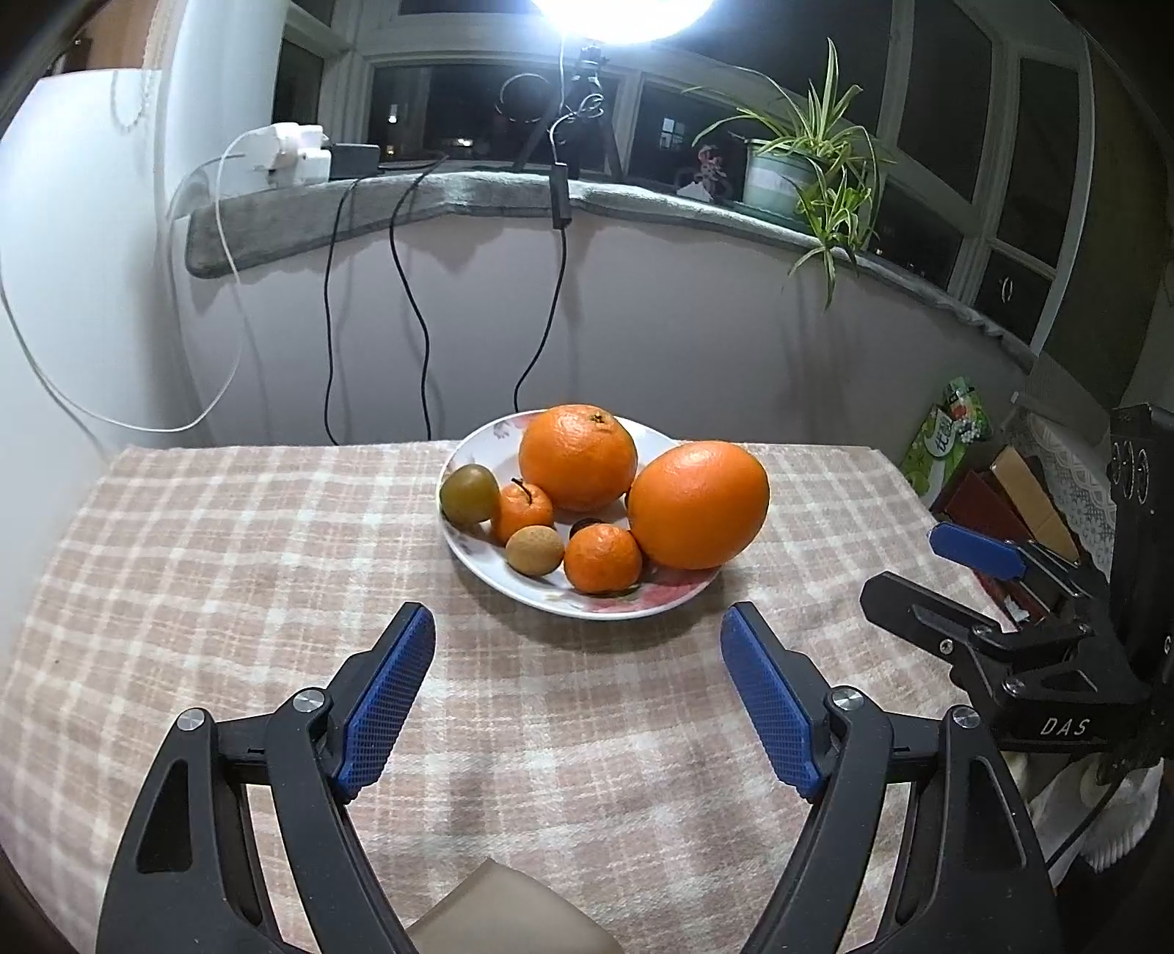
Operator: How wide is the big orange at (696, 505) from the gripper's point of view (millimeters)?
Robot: Approximately 75 millimeters.
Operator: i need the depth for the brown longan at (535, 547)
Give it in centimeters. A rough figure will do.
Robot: That's 22 centimeters.
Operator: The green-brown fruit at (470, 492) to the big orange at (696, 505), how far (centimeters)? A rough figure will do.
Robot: ~11 centimeters
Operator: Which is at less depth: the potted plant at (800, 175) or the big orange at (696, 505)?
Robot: the big orange
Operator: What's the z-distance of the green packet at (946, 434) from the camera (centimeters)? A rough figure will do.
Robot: I'd say 62 centimeters.
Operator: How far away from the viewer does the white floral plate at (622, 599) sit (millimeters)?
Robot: Estimated at 221 millimeters.
